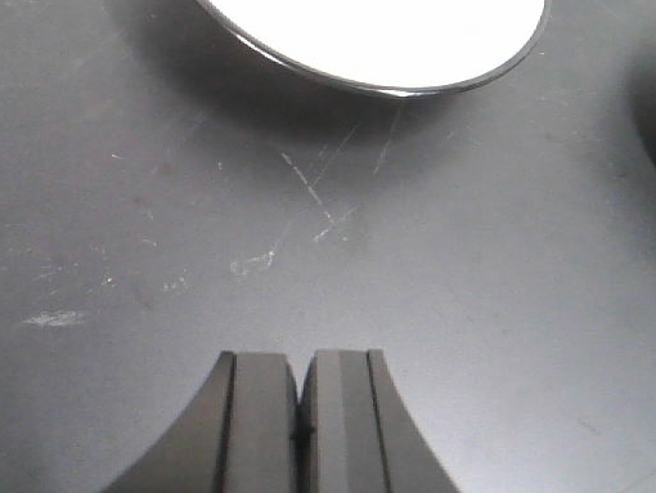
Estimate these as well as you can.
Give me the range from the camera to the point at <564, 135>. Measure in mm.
It's about 386 millimetres away.
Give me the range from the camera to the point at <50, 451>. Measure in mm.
It's about 239 millimetres away.
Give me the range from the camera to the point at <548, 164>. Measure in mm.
It's about 373 millimetres away.
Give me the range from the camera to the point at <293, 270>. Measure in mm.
It's about 300 millimetres away.
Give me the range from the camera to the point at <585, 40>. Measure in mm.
It's about 429 millimetres away.
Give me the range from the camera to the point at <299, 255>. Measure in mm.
It's about 304 millimetres away.
